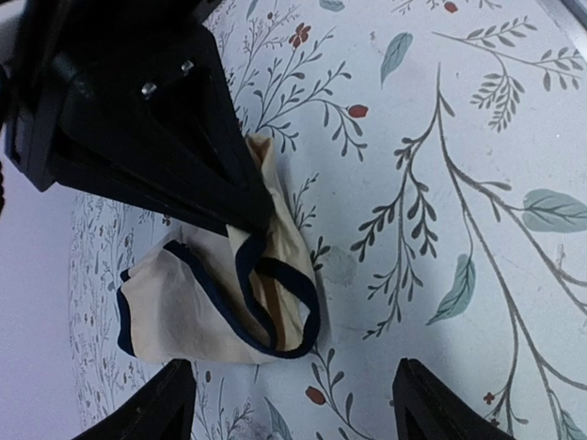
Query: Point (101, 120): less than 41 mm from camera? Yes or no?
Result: No.
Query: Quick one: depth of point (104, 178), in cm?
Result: 9.0 cm.
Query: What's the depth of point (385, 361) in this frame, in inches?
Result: 4.5 in.
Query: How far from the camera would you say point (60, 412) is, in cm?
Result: 39.4 cm.
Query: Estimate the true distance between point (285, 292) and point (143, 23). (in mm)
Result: 118 mm.
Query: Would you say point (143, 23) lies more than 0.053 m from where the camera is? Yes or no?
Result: Yes.
